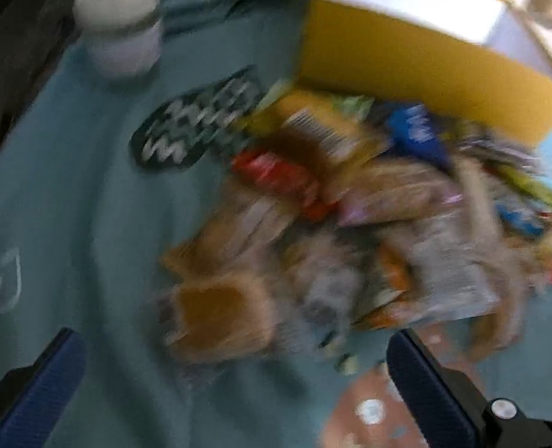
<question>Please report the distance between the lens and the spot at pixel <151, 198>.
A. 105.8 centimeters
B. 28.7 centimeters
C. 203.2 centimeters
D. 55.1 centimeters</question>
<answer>B</answer>
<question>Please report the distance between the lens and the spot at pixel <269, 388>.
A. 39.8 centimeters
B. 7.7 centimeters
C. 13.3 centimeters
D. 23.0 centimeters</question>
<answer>D</answer>
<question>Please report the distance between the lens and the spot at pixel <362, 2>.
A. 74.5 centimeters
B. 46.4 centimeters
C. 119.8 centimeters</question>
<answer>B</answer>
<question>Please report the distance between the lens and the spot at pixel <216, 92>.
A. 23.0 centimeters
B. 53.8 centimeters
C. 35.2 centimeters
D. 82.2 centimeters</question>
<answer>C</answer>
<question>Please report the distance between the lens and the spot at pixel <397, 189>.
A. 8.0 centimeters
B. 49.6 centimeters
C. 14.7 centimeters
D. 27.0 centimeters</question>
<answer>D</answer>
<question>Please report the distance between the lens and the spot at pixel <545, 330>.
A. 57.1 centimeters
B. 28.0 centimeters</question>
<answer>B</answer>
